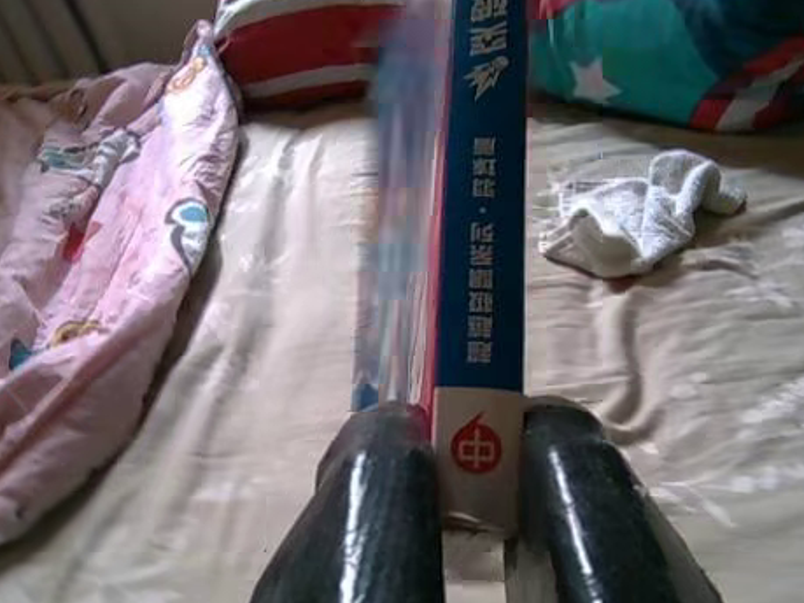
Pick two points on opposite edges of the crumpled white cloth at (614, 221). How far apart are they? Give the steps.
Physical span ≈ 17.8 cm
Opposite edges: (556, 260), (710, 159)
Apparent span = √((710 - 556)² + (260 - 159)²) = 184 px
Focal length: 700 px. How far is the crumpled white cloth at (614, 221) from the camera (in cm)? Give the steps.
Distance from the camera = focal length · physical span / apparent span = 700 · 17.8 / 184 = 67.7 cm
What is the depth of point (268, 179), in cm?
87.5
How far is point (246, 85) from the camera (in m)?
1.044
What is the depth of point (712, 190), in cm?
66.0
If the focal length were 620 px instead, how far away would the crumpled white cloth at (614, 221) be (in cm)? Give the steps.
Distance from the camera = focal length · physical span / apparent span = 620 · 17.8 / 184 = 60.0 cm
